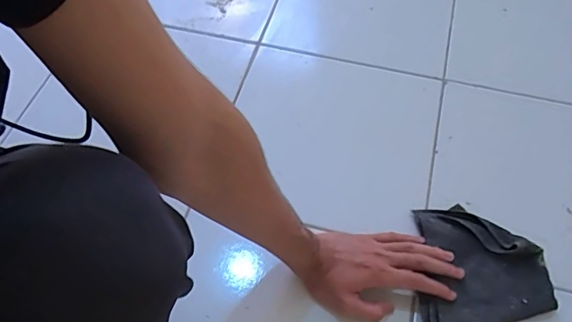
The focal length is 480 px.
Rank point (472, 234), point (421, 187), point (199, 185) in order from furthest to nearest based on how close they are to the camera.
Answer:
point (421, 187) → point (472, 234) → point (199, 185)

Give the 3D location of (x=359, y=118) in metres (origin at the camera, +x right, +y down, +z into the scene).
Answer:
(0.112, -0.065, 0.734)

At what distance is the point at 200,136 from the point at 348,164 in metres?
0.452

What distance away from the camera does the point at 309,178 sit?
2.537 feet

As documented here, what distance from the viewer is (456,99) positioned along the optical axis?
722 millimetres

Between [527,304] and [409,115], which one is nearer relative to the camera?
[527,304]

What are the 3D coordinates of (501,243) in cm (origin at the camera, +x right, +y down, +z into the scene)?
(25.8, 10.0, 57.8)

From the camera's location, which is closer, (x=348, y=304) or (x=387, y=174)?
(x=348, y=304)

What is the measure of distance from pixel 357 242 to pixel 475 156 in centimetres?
23.0

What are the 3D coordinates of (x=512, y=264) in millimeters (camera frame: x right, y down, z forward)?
(266, 122, 568)

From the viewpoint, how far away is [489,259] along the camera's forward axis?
570mm

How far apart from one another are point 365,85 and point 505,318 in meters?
0.378

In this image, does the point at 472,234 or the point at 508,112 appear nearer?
the point at 472,234

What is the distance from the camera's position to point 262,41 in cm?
80.1

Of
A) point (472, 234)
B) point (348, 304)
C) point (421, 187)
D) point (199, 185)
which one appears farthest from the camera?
point (421, 187)

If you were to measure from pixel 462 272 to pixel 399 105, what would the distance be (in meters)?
0.271

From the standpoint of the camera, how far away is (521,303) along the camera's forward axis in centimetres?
54.4

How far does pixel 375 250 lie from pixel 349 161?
0.218m

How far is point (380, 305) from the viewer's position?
532 millimetres

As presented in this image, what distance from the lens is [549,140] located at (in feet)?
2.227

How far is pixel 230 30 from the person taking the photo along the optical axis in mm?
819

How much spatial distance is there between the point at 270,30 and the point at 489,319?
546 mm

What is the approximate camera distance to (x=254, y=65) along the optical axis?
31.28 inches
